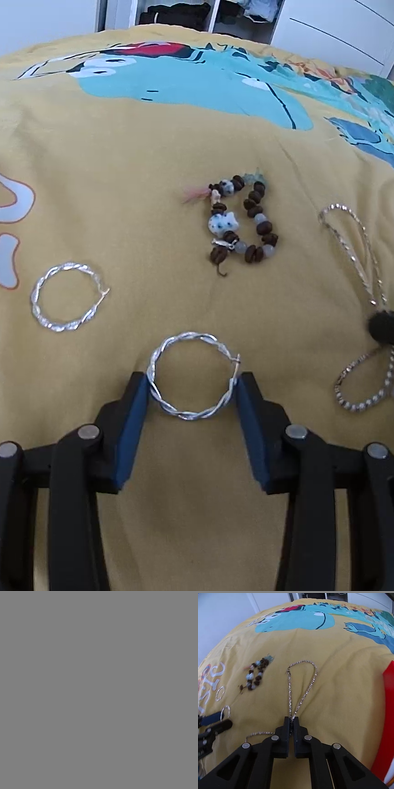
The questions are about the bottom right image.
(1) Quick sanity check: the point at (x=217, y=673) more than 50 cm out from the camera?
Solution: Nope.
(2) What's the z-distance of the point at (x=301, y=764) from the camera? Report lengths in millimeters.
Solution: Looks like 83 mm.
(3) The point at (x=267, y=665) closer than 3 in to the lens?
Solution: Nope.
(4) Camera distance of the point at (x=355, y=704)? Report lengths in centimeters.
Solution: The camera is 10.3 cm from the point at (x=355, y=704).
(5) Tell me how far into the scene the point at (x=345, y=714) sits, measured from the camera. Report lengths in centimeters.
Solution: 10.1 cm, roughly.
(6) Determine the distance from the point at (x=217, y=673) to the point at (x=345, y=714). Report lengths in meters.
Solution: roughly 0.328 m
